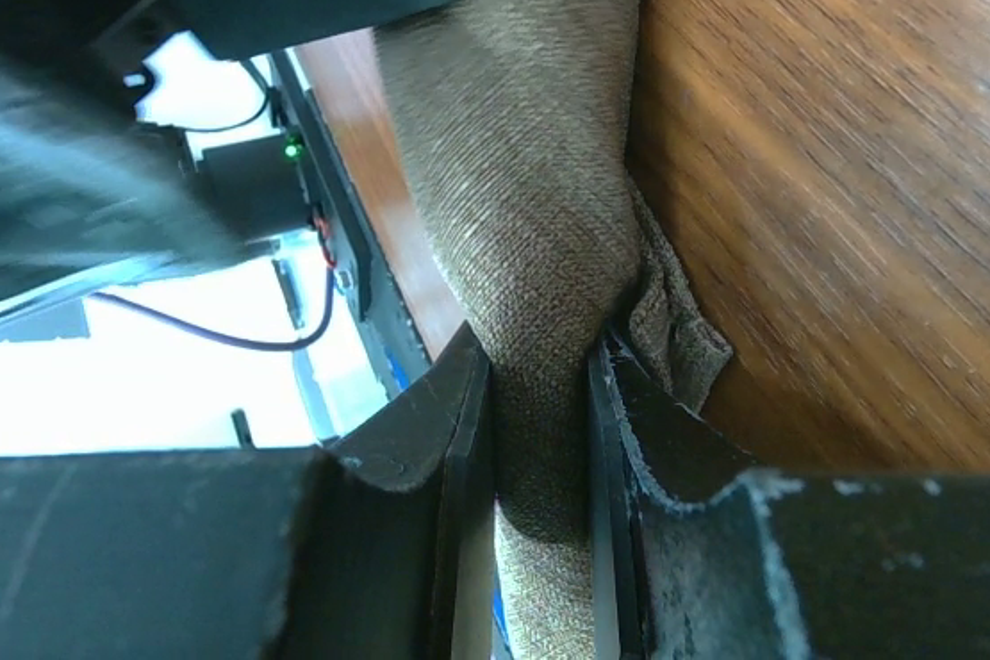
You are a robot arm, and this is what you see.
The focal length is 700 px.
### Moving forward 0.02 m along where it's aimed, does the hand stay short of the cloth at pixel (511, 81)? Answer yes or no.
no

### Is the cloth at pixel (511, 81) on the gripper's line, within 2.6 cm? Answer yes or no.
no

